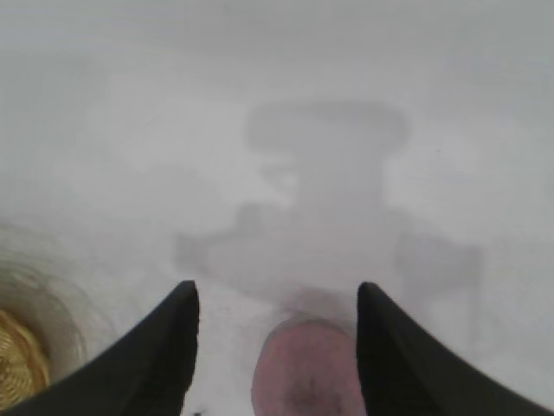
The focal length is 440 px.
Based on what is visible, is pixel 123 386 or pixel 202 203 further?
pixel 202 203

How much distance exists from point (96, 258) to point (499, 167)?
0.250 metres

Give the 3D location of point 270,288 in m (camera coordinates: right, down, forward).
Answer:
(-0.006, 0.055, 0.273)

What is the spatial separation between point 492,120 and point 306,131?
10.5 centimetres

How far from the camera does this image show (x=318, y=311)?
0.269 m

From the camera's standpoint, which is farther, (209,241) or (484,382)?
(209,241)

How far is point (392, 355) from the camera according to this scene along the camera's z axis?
0.299 ft

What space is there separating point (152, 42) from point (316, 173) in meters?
0.130

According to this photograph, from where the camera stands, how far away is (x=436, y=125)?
257 millimetres

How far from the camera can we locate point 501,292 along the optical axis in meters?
0.256

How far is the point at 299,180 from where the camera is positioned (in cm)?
26.8

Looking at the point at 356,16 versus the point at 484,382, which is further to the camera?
the point at 356,16

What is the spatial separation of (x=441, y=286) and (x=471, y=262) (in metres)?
0.022

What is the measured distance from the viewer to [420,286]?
262 millimetres

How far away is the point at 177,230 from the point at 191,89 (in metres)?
0.088

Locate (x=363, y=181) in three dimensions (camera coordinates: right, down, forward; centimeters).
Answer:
(5.0, -1.0, 26.3)

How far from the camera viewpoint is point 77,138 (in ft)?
0.935

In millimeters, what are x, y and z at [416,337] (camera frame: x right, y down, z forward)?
(28, 29, 92)

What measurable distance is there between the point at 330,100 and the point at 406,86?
0.044 metres

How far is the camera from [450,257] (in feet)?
0.849

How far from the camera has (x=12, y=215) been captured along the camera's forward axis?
29.2cm
